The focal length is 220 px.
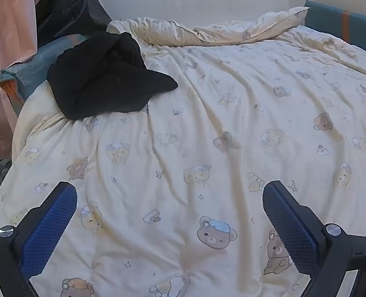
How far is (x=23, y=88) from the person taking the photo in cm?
47.3

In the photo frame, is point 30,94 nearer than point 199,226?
No

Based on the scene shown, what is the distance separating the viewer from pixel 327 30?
0.943 m

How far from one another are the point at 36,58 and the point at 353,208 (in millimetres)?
812

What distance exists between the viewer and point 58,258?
0.889 ft

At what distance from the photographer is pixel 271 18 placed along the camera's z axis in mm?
953

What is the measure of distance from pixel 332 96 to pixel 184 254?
536 mm

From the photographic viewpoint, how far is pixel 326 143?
379 millimetres

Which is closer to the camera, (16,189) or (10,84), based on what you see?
(16,189)

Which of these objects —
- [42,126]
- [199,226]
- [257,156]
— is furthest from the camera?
[42,126]

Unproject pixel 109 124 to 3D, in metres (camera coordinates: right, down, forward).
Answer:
(-0.180, -0.058, 0.534)

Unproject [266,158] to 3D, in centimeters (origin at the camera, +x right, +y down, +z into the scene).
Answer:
(14.9, 2.1, 38.3)

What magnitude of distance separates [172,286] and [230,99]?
1.478 ft

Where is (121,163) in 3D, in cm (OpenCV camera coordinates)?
(-11.9, 3.0, 43.2)

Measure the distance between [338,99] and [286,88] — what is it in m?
0.155

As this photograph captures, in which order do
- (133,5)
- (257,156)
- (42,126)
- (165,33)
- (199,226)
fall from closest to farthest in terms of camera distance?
(199,226), (257,156), (42,126), (165,33), (133,5)

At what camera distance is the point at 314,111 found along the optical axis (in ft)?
1.520

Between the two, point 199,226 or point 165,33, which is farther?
point 165,33

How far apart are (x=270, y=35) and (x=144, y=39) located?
2.157 ft

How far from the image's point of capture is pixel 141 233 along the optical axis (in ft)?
1.019

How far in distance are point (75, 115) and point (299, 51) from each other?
893 millimetres

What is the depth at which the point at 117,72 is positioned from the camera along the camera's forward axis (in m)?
0.582

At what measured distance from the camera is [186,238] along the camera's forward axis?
0.298m
